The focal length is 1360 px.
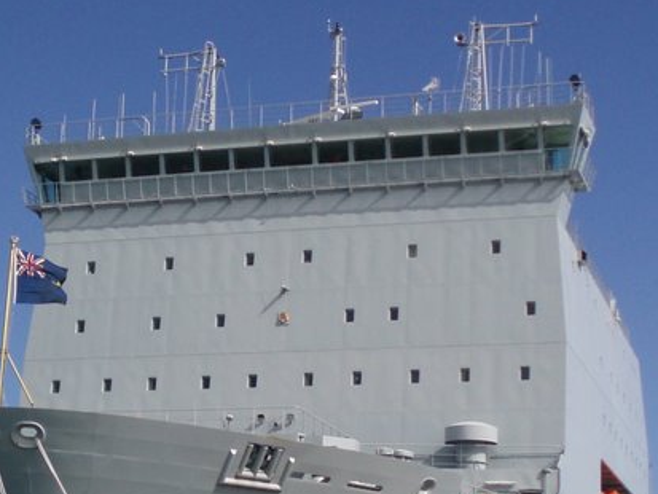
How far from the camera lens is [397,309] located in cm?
2153

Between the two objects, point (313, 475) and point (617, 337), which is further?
point (617, 337)

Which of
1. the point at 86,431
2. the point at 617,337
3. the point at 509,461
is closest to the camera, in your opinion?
the point at 86,431

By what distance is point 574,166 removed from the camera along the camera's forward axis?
22439 millimetres

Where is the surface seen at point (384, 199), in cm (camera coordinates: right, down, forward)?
(89, -75, 2238)

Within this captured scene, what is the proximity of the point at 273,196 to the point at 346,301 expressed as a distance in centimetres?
226

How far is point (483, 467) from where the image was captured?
19849 millimetres

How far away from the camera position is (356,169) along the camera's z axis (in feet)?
73.7

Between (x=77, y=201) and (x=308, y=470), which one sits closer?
(x=308, y=470)

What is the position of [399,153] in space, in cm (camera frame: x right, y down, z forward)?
(113, -151, 2266)

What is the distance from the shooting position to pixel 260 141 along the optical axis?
74.1 feet

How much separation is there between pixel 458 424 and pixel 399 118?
17.4ft

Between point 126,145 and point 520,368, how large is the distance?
747 centimetres

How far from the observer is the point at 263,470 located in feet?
49.8

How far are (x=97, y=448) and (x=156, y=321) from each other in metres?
7.27

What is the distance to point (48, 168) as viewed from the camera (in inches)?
909

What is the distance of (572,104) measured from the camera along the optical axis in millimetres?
22405

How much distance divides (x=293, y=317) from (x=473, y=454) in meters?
3.66

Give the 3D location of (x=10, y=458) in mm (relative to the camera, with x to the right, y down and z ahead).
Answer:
(-3454, 2279, 14389)

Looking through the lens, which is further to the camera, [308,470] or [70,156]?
[70,156]

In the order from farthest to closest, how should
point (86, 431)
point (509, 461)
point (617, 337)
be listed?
point (617, 337)
point (509, 461)
point (86, 431)

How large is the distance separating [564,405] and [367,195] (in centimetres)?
466

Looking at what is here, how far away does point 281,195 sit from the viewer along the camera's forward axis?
22.5 metres
